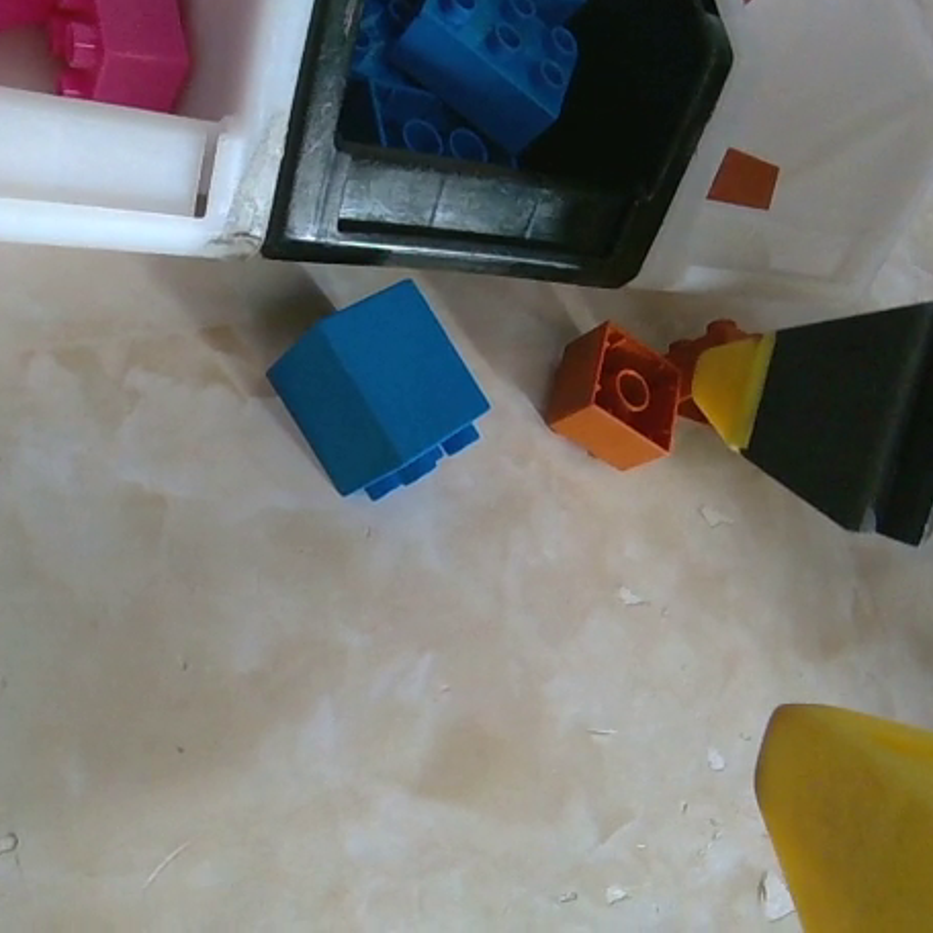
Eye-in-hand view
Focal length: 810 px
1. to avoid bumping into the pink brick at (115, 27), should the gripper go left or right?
right
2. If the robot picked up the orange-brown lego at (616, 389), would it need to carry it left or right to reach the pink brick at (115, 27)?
left
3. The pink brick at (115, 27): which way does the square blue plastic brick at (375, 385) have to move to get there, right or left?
left
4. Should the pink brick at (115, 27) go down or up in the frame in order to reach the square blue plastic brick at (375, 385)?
down
